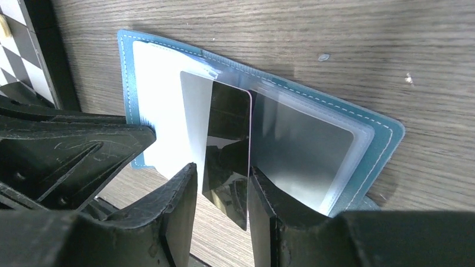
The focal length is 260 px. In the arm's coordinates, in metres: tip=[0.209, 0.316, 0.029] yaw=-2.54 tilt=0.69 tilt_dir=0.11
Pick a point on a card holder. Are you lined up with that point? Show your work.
Card holder: at (381, 129)
Where the gripper would land if lowered vertically: (221, 171)
Offset right in the image ~ 0.069 m
Offset up in the image ~ 0.045 m
Image right, in the arm's axes = (cos(yaw), sin(yaw)) = (cos(-2.54), sin(-2.54)) = (-0.824, -0.566)
Image up, in the arm's axes = (-sin(yaw), cos(yaw)) = (0.566, -0.824)
Move = offset right * image right + offset up * image up = 0.069 * (-0.824, -0.566) + 0.045 * (0.566, -0.824) = (-0.031, -0.076) m
Target = tip + move = (0.209, 0.316) + (-0.031, -0.076) = (0.178, 0.240) m
Length of the move = sqrt((-0.031)**2 + (-0.076)**2) = 0.082 m
Lined up (within 0.02 m)? 0.082 >= 0.02, so no
